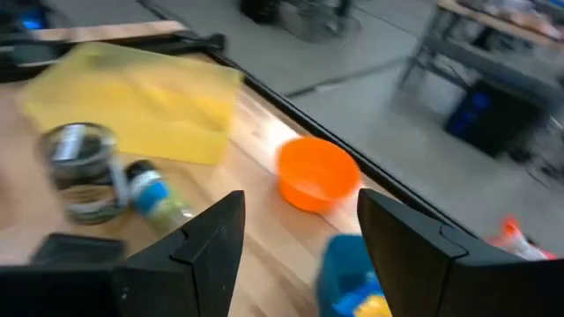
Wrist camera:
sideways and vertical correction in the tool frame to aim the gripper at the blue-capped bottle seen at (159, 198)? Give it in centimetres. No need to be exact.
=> It's 14 centimetres to the left and 9 centimetres down in the gripper's frame.
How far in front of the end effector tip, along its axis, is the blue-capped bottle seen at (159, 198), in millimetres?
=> It's 171 millimetres.
